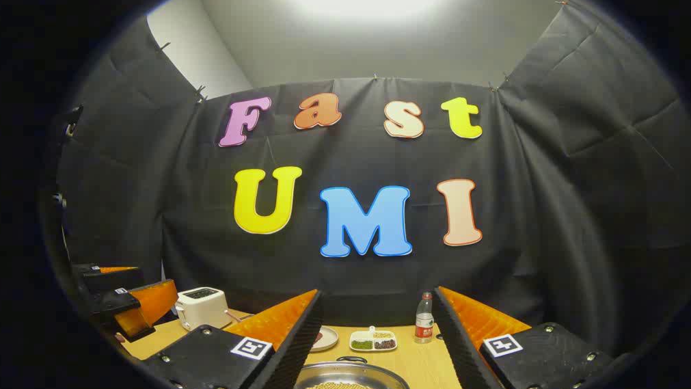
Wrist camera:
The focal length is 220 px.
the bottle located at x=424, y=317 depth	57 centimeters.
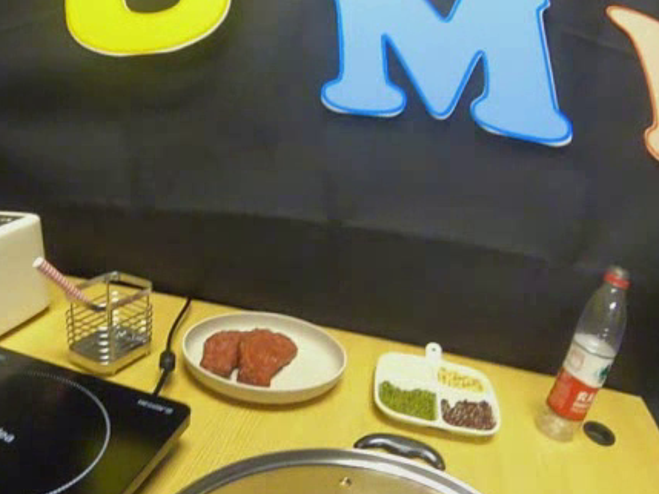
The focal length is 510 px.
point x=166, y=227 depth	76 centimeters.
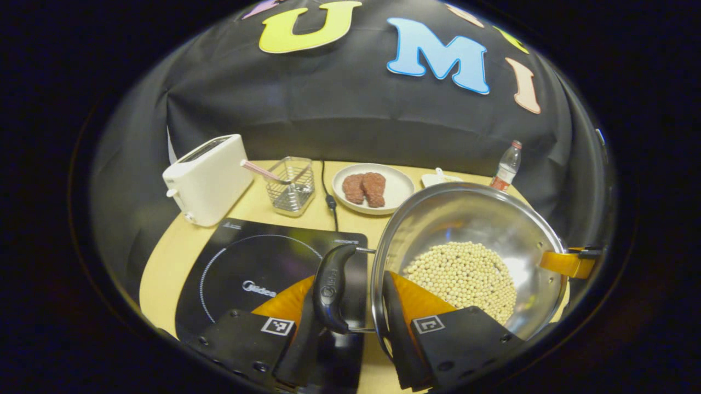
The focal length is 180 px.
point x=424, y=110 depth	45 centimeters.
